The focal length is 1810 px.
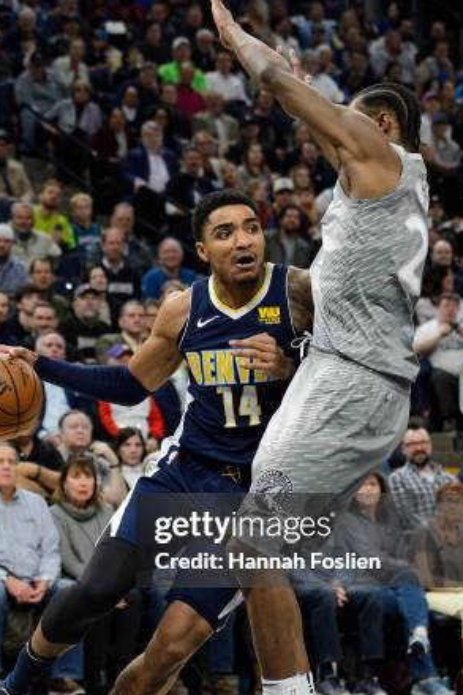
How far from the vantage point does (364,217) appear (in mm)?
4941

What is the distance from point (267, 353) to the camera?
17.1 feet

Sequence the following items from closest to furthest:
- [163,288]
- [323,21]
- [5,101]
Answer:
[163,288] < [5,101] < [323,21]

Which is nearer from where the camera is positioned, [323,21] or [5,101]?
[5,101]

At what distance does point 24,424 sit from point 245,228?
0.90m

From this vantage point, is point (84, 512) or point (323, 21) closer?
point (84, 512)

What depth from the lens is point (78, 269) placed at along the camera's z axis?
1388 centimetres

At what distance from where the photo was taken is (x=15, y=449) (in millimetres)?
10563

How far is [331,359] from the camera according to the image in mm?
5019

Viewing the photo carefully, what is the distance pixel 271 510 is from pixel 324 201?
12.1m

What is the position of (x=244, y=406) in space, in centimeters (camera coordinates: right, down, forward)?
(4, 18, 537)

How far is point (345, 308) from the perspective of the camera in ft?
16.4

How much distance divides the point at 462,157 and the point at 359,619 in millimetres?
10032

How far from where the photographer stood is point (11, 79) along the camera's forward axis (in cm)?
1657

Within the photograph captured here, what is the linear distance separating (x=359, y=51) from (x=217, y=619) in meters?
16.6

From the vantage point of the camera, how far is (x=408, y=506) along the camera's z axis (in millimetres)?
11271

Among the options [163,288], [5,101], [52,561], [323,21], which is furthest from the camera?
[323,21]

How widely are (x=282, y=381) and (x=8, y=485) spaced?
517cm

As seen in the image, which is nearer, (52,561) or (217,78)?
(52,561)

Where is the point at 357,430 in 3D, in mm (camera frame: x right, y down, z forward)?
(350, 230, 5009)

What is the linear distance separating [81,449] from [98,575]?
5778mm

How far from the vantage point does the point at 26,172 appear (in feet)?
54.3

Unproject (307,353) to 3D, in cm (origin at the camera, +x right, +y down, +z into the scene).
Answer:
(22, 2, 531)
